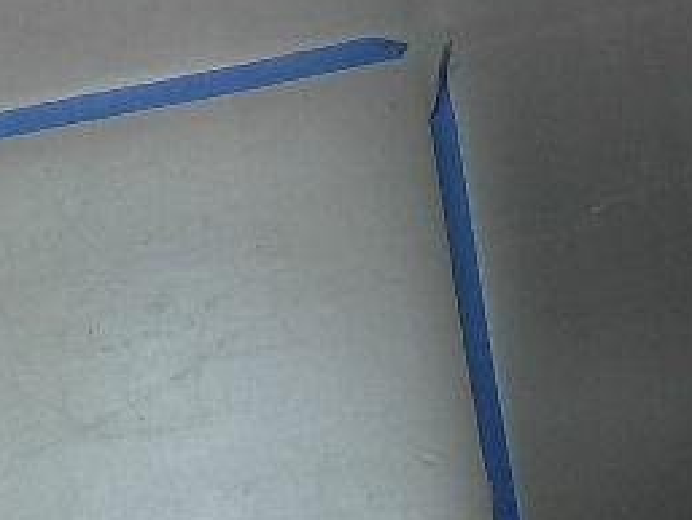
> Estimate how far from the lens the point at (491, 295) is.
48.3 centimeters, roughly.
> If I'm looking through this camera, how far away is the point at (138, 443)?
Estimated at 49.1 centimeters.
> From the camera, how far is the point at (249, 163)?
The camera is 48.7 centimeters from the point at (249, 163).
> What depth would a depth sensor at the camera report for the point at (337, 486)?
Somewhere near 48.7 centimeters.
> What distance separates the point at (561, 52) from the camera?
Looks like 47.9 centimeters.
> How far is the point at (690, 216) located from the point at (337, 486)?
Estimated: 16.9 centimeters.
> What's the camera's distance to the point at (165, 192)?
It's roughly 48.9 centimeters from the lens.
